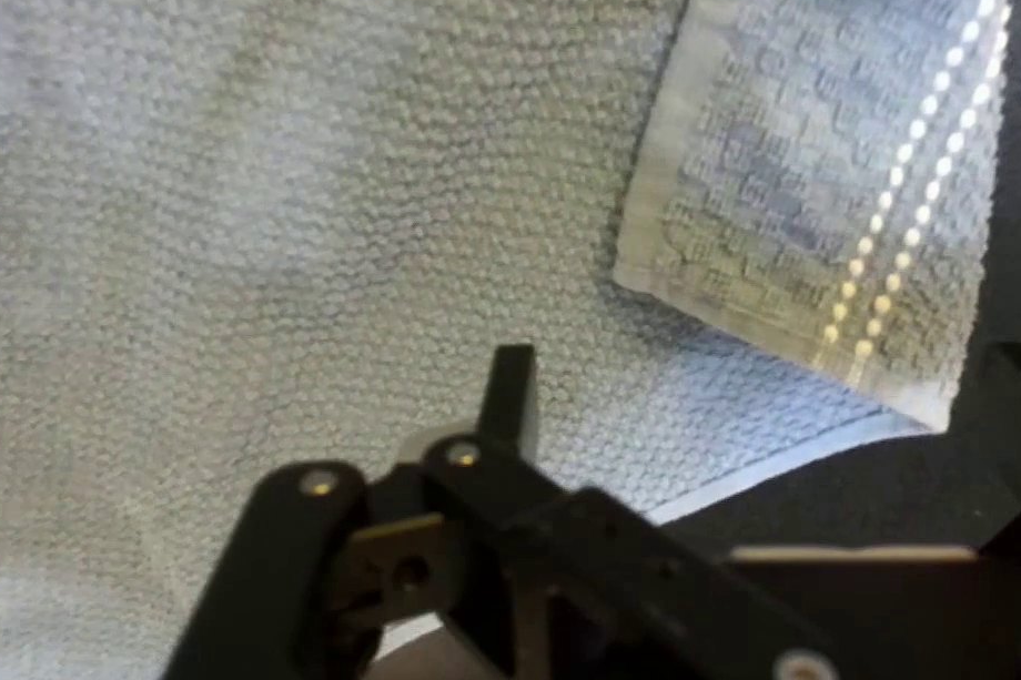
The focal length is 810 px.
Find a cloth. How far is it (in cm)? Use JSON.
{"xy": [810, 200], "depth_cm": 19.3}
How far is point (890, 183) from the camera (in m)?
0.191
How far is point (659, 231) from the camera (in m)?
0.195
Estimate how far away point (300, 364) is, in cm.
20.8
